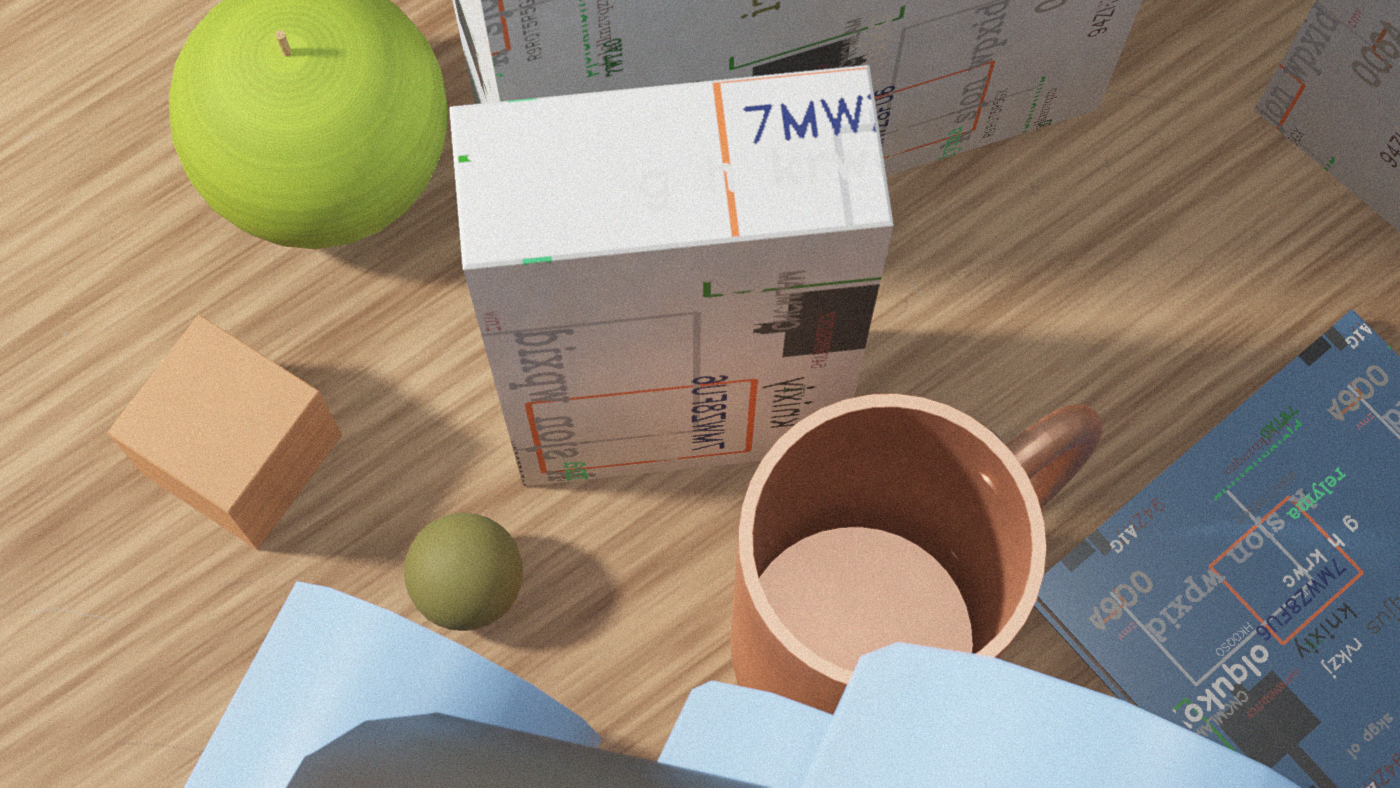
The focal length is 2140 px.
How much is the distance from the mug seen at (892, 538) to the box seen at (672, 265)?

16.5 centimetres

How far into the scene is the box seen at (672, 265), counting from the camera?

45.6 centimetres

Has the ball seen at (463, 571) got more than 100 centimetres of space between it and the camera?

Nope

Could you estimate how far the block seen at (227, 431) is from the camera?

56.6 centimetres

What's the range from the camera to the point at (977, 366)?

61.5 centimetres

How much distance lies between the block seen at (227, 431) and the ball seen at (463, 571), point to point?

7.3 centimetres

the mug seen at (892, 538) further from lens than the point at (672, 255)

Yep

